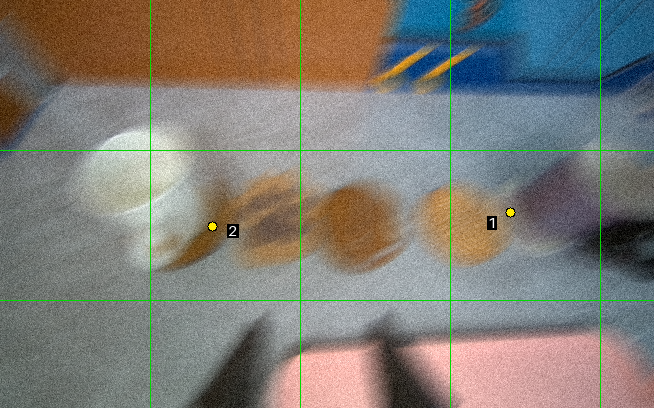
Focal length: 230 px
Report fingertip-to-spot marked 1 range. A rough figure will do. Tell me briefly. Roughly 35 centimeters.
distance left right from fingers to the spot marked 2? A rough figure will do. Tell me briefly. Best guess: 13 centimeters to the left.
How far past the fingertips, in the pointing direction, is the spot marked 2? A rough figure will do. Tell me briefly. Around 18 centimeters forward.
